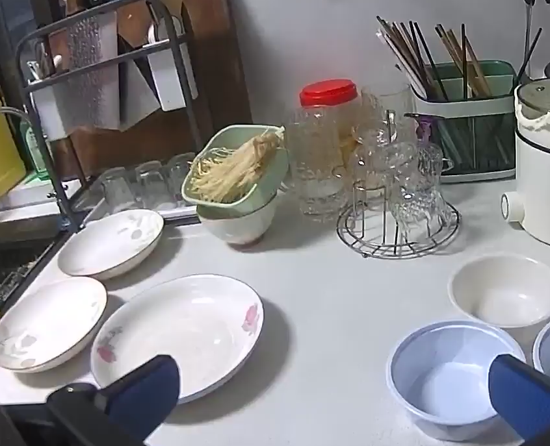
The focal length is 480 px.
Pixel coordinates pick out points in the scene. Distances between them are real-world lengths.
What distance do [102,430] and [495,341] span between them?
38.5cm

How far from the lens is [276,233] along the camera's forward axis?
69.3 cm

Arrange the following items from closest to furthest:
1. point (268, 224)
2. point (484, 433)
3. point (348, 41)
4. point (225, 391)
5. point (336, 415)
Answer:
point (484, 433)
point (336, 415)
point (225, 391)
point (268, 224)
point (348, 41)

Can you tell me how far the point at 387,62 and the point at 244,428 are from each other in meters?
0.597

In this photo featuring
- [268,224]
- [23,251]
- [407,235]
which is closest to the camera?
[407,235]

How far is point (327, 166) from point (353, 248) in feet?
0.419

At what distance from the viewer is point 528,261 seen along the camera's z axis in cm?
44.8

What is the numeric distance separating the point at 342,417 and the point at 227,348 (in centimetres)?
15.2

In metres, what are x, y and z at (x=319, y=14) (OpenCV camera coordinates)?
(0.065, -0.338, 0.726)

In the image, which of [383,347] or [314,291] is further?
[314,291]

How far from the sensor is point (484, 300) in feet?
1.550

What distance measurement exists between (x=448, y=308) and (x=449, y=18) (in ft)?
1.557

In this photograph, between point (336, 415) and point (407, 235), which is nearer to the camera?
point (336, 415)

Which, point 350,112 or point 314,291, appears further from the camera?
point 350,112

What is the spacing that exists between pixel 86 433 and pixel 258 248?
0.595 metres

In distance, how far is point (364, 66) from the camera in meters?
0.751

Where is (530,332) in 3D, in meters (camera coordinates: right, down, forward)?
(0.228, 0.098, 0.380)

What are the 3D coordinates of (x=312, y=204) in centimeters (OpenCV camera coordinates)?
(5.3, -2.6, 68.3)

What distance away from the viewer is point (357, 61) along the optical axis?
0.751 m

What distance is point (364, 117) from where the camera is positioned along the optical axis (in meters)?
0.694

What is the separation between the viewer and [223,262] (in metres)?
0.655

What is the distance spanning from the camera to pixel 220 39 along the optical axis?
730 millimetres

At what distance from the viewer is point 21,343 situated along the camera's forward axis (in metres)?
0.576
